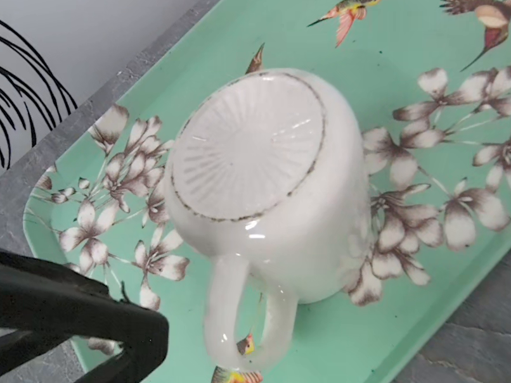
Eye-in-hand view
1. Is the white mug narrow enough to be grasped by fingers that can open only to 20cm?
Yes.
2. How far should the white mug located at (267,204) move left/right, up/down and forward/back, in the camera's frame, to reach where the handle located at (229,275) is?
Left by 1.6cm, down by 2.7cm and forward by 0.6cm.
